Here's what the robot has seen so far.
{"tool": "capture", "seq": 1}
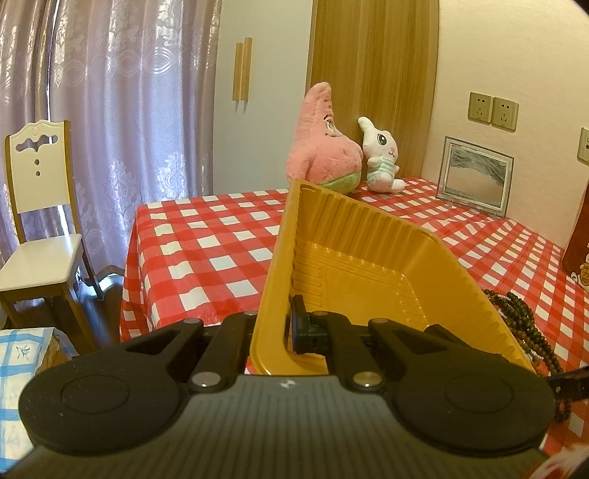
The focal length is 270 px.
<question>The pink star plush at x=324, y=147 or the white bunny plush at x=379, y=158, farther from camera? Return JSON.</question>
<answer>{"result": "white bunny plush"}</answer>
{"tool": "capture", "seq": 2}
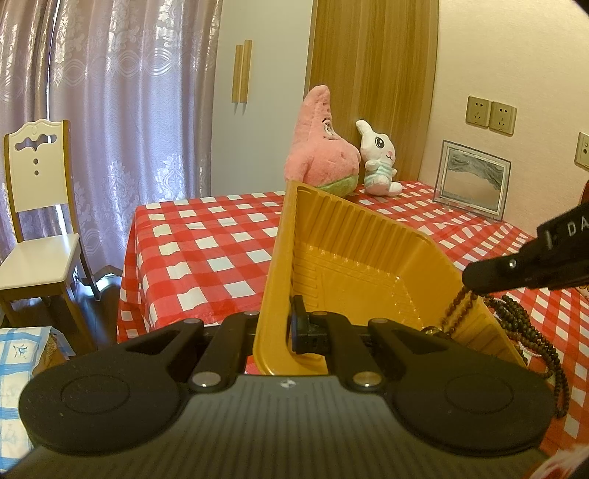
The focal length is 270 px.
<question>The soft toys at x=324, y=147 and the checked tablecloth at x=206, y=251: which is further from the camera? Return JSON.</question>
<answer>{"result": "soft toys"}</answer>
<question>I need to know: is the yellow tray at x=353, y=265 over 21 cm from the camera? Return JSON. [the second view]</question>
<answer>{"result": true}</answer>
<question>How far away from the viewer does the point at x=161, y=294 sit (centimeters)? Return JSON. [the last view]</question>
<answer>{"result_cm": 26.3}</answer>
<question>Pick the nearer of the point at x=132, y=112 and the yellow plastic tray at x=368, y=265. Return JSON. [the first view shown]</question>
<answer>{"result": "yellow plastic tray at x=368, y=265"}</answer>
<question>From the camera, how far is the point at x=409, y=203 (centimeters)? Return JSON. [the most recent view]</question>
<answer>{"result_cm": 63.2}</answer>
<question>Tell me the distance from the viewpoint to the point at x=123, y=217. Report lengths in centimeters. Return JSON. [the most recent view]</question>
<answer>{"result_cm": 118.7}</answer>
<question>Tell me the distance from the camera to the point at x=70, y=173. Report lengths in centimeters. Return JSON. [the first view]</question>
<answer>{"result_cm": 88.2}</answer>
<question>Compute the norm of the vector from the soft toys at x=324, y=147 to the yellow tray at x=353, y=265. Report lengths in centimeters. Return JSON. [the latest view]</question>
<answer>{"result_cm": 25.8}</answer>
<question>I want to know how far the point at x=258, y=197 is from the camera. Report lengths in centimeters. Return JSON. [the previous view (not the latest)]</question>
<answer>{"result_cm": 54.6}</answer>
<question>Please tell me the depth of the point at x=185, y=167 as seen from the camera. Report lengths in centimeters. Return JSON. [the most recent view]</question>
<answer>{"result_cm": 125.9}</answer>
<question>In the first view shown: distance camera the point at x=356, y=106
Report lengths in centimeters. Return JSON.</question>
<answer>{"result_cm": 60.9}</answer>
